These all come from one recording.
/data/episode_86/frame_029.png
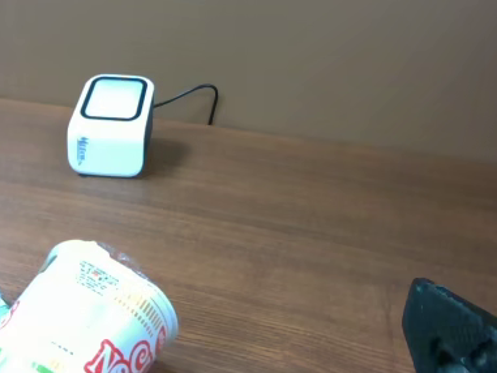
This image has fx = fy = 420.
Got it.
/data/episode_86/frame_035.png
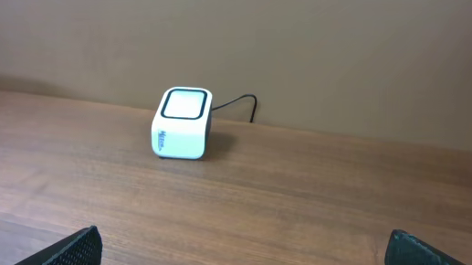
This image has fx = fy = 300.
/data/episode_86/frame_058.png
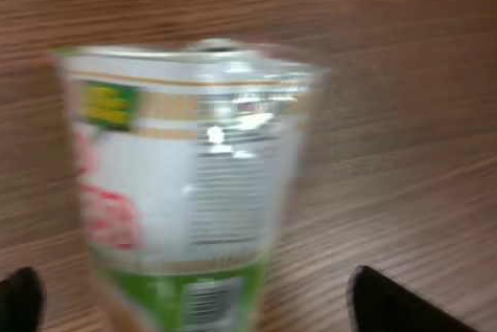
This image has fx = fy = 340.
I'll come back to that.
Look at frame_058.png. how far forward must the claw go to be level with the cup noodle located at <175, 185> 0.010 m
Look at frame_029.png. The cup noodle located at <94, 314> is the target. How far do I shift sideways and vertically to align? left: 0.056 m, down: 0.102 m
